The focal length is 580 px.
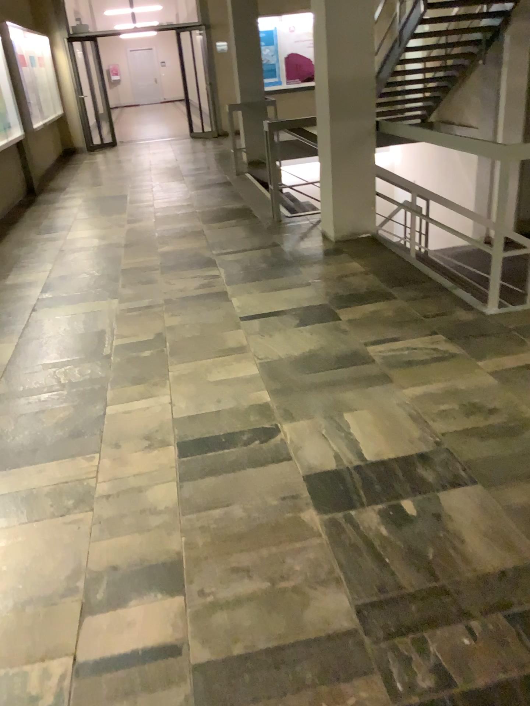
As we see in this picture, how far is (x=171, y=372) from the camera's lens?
9.84 feet

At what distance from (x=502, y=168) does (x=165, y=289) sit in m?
2.29

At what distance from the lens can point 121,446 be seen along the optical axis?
2441 millimetres

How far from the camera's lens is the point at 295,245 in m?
4.78

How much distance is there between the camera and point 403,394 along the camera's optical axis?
2.60 metres

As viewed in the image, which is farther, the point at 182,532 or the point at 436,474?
the point at 436,474

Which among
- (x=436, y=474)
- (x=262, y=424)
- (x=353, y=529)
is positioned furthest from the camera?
(x=262, y=424)

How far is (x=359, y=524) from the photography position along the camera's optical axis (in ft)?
6.25

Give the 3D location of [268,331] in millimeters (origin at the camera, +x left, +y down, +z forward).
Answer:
(-23, -82, 3354)

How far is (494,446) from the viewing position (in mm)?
2203

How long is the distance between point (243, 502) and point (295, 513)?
0.65ft

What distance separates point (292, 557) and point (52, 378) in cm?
182

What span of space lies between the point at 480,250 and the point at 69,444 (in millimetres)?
2467

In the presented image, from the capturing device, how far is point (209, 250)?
484 centimetres

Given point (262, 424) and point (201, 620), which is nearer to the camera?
point (201, 620)

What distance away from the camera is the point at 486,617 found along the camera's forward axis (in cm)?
154

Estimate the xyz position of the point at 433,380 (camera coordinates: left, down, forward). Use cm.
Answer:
(-78, 16, 268)

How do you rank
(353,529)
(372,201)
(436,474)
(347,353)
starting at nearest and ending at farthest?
(353,529), (436,474), (347,353), (372,201)

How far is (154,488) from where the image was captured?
2.18 meters

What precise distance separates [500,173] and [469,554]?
2103mm

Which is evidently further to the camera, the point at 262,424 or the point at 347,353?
the point at 347,353

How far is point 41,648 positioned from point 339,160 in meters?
4.04

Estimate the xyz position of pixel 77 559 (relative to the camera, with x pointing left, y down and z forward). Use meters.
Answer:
(0.60, 0.69, 1.88)
